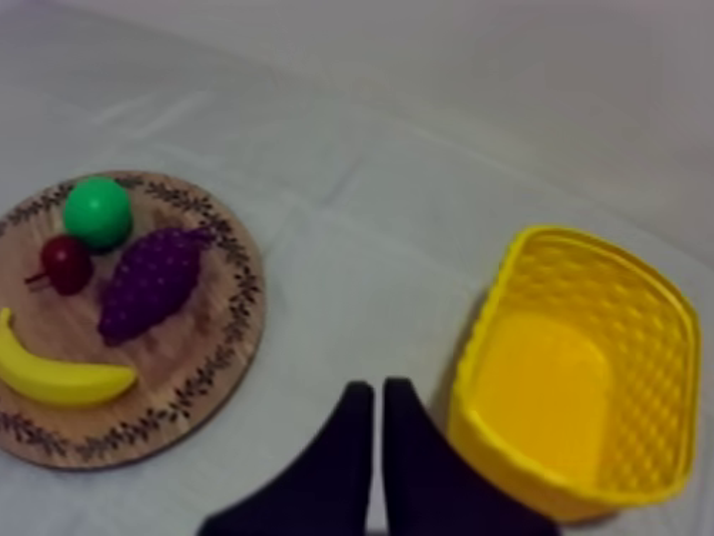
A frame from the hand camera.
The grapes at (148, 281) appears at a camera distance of 410 millimetres.
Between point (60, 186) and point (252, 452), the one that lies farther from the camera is point (60, 186).
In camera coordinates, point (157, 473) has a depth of 365 millimetres.
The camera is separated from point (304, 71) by 673 millimetres.
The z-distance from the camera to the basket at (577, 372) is 466 millimetres.
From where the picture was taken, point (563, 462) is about 410 millimetres away.
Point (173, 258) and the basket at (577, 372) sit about 363 millimetres from each other.
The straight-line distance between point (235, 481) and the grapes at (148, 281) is 165 millimetres.
